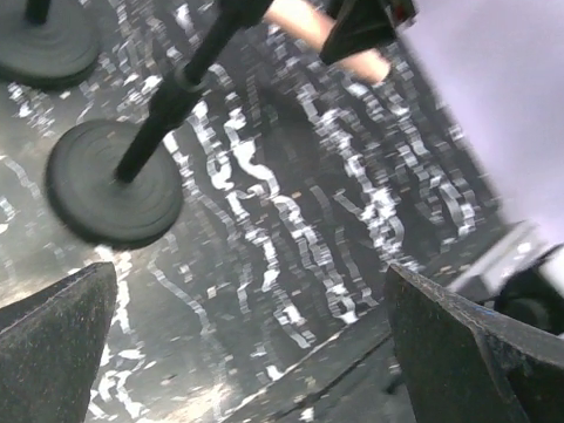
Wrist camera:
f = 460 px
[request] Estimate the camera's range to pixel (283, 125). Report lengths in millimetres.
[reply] The depth is 500 mm.
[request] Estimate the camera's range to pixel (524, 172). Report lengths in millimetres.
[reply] The depth is 700 mm.
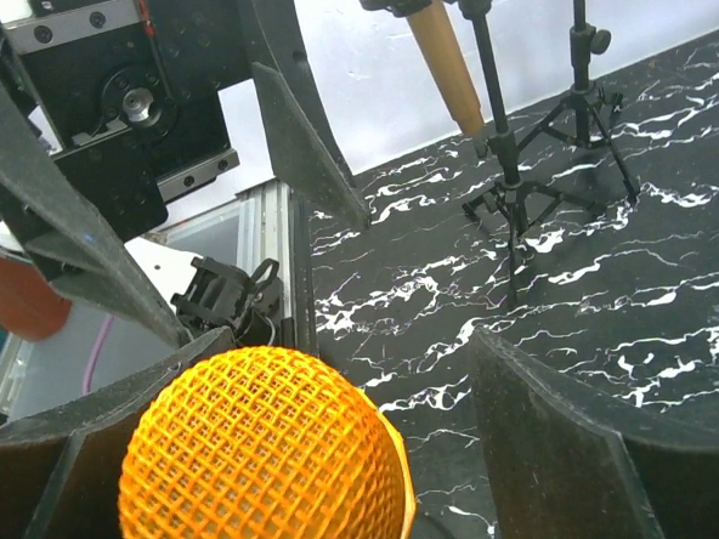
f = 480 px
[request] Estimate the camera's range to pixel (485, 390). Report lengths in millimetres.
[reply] The depth is 128 mm.
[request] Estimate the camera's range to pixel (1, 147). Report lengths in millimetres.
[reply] The depth is 150 mm.
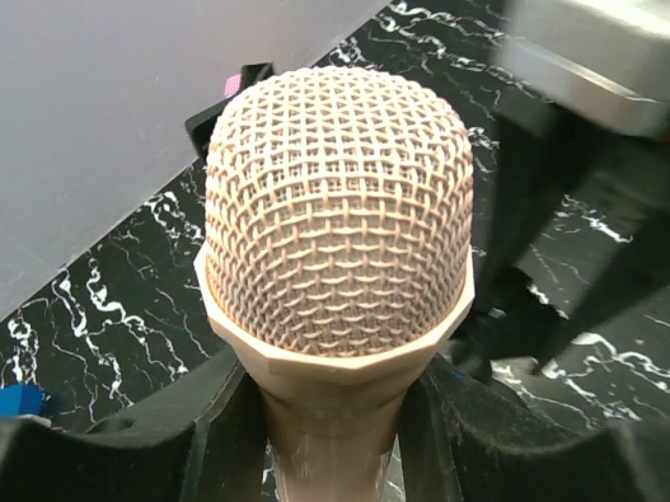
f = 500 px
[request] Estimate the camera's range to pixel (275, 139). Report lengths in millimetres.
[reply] The depth is 80 mm.
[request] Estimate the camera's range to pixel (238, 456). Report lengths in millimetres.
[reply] The depth is 86 mm.
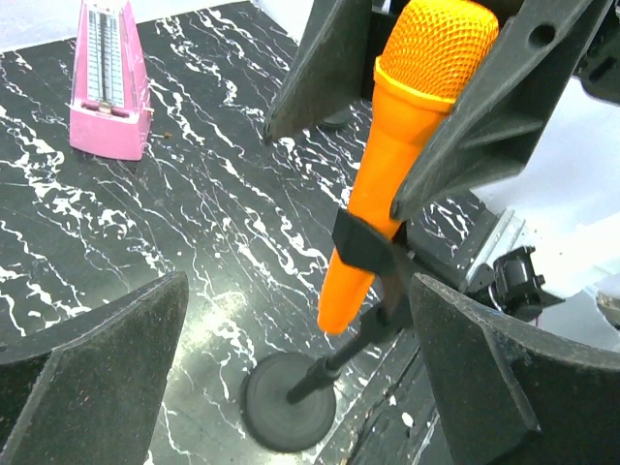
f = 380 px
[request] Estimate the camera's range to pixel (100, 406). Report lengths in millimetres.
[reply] The depth is 86 mm.
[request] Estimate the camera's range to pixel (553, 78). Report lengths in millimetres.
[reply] The depth is 153 mm.
